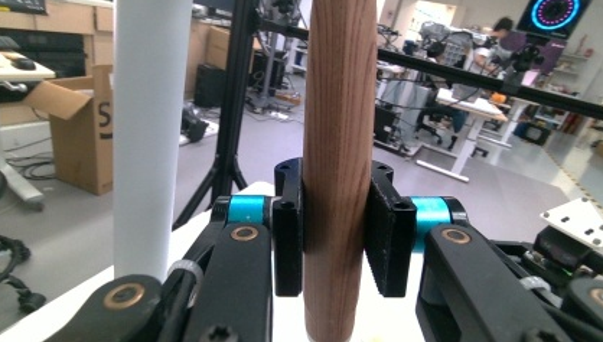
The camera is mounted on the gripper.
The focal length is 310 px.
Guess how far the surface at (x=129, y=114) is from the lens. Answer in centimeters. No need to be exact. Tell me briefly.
The surface at (x=129, y=114) has a depth from the camera of 9 centimeters.

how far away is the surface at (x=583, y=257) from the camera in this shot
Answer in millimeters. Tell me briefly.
In camera coordinates, the surface at (x=583, y=257) has a depth of 302 millimeters.

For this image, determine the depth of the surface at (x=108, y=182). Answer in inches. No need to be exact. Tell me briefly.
From the viewpoint of this photo, the surface at (x=108, y=182) is 63 inches away.

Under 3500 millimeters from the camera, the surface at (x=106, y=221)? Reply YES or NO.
YES.

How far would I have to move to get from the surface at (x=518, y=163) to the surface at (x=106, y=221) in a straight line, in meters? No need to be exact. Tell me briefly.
Going straight from the surface at (x=518, y=163) to the surface at (x=106, y=221) covers 4.39 meters.

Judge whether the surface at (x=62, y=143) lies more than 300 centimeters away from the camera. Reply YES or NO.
NO.

